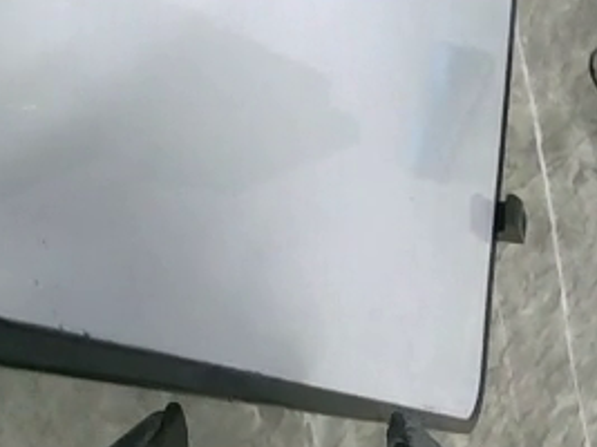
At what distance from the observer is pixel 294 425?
33.0 cm

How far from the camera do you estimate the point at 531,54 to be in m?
0.419

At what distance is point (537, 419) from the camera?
39.0 centimetres

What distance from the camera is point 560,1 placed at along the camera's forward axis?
0.433 meters

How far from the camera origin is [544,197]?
41.1cm

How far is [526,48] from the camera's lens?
418 millimetres

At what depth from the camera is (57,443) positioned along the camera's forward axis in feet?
0.943

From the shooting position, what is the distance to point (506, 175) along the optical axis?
1.315 ft

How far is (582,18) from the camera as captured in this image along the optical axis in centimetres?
44.0
